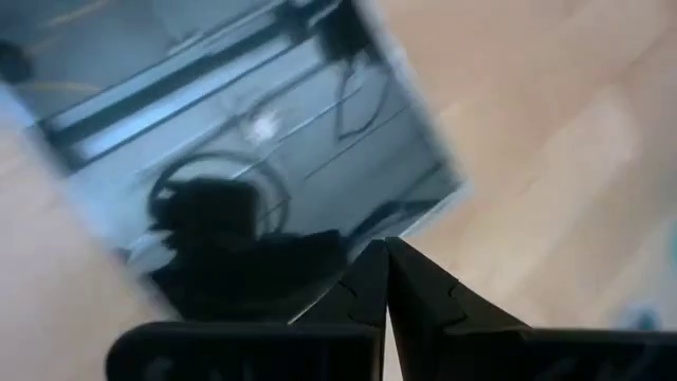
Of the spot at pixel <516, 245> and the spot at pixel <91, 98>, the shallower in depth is the spot at pixel <91, 98>.
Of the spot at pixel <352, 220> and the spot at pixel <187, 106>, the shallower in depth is the spot at pixel <187, 106>.
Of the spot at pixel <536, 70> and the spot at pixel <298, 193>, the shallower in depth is the spot at pixel <298, 193>.
